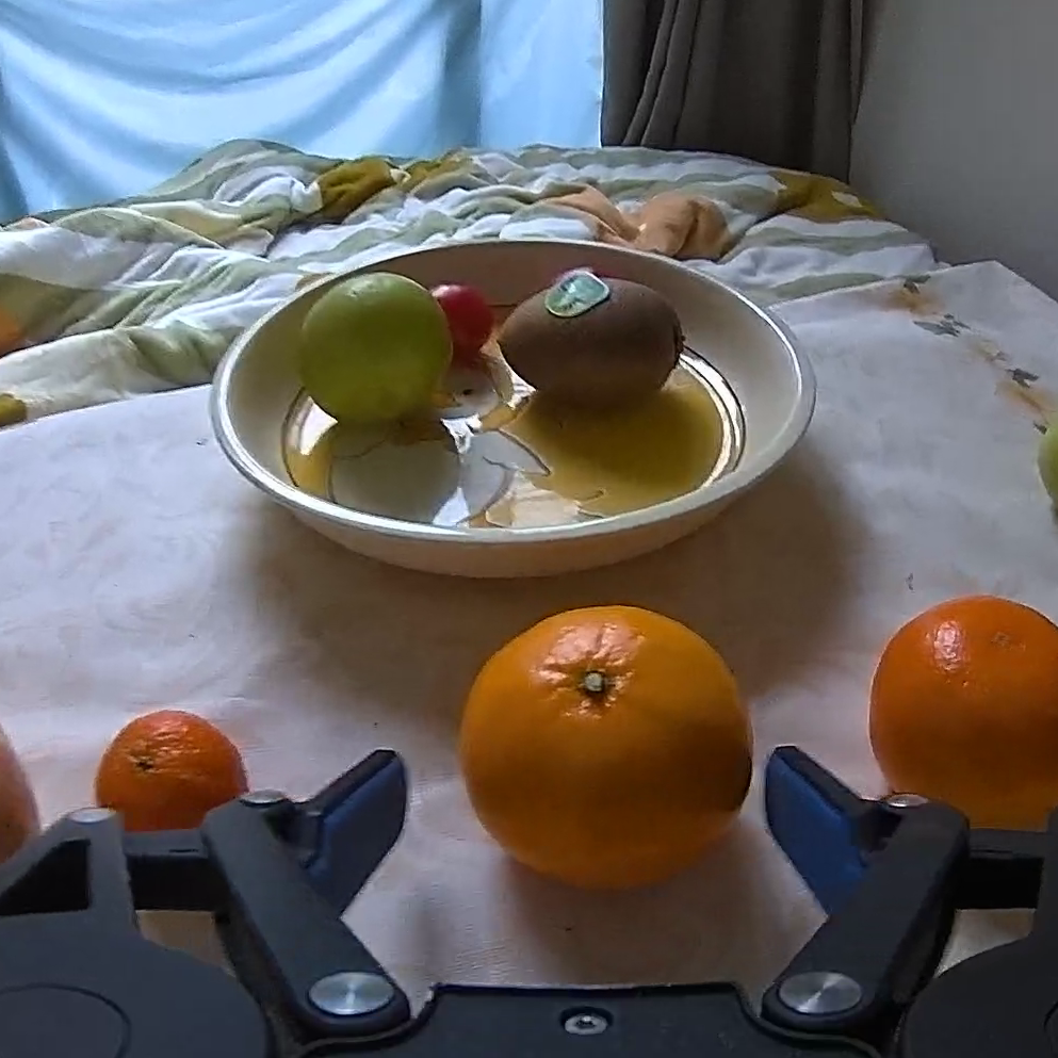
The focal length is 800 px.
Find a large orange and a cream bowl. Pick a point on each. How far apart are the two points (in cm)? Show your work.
Large orange: at (604, 745), depth ≈ 13.6 cm
Cream bowl: at (786, 375), depth ≈ 25.2 cm
Offset in the image plane ≈ 11.6 cm
Depth offset = 25.2 - 13.6 = 11.6 cm
Straight-line distance = sqrt(offset in the image plane^2 + depth offset^2) = sqrt(11.6^2 + 11.6^2) = 16.4 cm
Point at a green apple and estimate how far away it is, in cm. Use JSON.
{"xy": [373, 362], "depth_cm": 23.8}
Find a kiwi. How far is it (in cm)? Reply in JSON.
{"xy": [591, 354], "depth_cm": 24.7}
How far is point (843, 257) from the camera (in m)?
0.839
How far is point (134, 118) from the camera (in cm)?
108.5
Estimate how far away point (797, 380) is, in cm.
24.3
